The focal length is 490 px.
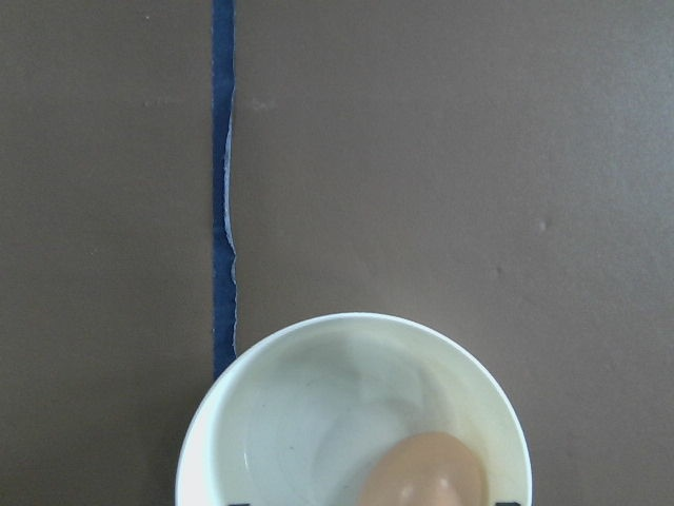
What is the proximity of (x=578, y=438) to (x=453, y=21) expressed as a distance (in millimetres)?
185

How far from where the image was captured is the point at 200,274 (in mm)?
202

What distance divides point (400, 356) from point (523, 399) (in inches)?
2.31

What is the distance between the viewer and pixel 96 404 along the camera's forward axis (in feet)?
0.65

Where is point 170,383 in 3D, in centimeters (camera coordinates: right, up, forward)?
(-6.9, -5.2, 20.1)

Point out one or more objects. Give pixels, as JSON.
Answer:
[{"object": "egg", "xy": [428, 475]}]

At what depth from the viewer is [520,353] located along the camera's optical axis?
0.21m

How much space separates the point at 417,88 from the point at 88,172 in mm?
141

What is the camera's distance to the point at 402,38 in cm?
20.8

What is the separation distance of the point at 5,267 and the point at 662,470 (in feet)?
0.95

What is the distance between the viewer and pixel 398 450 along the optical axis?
20.1cm

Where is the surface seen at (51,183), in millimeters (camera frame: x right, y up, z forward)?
(-117, 29, 200)

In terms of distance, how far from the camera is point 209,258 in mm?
203

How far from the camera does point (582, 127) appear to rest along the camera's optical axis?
212 mm

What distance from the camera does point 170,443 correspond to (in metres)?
0.20
